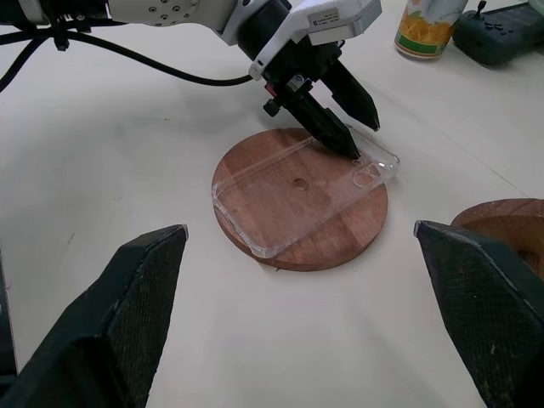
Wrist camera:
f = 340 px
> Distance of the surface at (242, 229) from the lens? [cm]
25.1 cm
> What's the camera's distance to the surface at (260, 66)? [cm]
26.0 cm
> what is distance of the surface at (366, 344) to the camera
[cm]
21.4 cm
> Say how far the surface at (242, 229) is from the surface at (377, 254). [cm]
10.5 cm
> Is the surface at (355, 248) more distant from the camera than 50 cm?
No
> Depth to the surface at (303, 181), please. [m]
0.281 m
